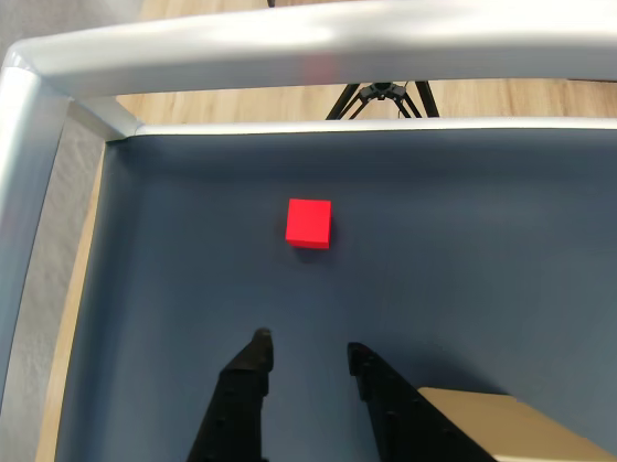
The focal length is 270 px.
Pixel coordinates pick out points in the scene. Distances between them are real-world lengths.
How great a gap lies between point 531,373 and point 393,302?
9.9 cm

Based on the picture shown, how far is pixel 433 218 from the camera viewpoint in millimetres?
194

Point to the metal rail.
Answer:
[284, 39]

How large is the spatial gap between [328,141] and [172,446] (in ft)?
0.853

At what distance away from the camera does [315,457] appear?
0.189 meters

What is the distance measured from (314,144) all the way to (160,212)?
5.13 inches

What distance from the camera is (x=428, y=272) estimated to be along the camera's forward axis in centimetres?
19.1

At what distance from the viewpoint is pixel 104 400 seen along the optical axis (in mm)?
204

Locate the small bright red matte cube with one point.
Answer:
[309, 224]

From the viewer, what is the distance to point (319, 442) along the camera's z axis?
189 millimetres

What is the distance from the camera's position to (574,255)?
184mm

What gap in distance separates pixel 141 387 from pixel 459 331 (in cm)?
24.0

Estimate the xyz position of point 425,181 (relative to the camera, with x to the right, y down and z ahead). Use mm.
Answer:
(82, -34, 196)

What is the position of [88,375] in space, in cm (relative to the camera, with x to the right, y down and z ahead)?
(-17.8, 11.7, 20.6)

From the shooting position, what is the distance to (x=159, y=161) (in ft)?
0.700

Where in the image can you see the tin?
(525, 440)

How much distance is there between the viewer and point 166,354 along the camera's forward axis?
0.201 m
